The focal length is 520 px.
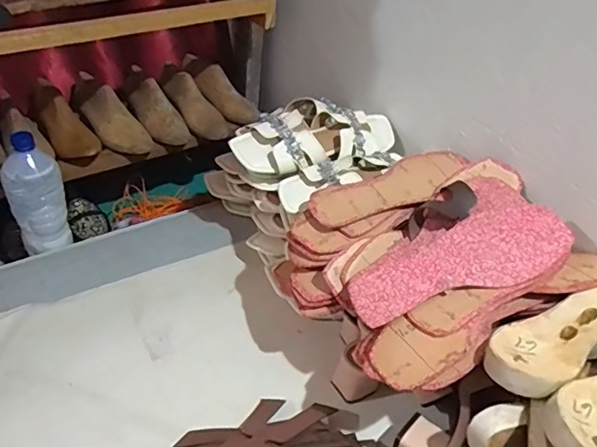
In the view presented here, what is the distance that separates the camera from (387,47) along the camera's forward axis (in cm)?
83.6

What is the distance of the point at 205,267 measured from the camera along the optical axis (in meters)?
0.835

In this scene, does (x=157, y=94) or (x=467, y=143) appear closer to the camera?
(x=467, y=143)

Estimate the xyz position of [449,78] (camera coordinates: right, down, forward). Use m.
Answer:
(0.231, -0.221, 0.799)

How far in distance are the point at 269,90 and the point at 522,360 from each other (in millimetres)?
923

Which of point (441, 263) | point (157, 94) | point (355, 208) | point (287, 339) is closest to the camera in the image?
point (441, 263)

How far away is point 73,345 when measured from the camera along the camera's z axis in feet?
2.287

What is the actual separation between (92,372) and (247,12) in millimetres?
641

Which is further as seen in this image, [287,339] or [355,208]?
[287,339]

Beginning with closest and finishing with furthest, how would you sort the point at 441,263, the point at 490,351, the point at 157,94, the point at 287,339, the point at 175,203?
the point at 490,351 < the point at 441,263 < the point at 287,339 < the point at 157,94 < the point at 175,203

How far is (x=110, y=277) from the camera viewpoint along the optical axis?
0.794 metres

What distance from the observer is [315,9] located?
3.886ft

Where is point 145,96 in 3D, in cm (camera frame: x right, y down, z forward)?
(-30.4, -25.2, 101.4)

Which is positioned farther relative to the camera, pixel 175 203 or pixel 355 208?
pixel 175 203

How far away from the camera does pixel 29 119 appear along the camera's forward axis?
1.030 meters

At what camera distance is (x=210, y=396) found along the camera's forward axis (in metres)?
0.659

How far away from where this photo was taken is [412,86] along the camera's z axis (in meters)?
0.832

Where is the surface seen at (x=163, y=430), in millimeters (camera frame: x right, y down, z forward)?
(-165, 252, 624)

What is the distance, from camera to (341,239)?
2.099ft

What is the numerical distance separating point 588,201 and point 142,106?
78.5cm

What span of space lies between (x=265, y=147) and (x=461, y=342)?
395mm

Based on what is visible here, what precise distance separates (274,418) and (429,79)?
0.552 m

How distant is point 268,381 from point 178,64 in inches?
30.74
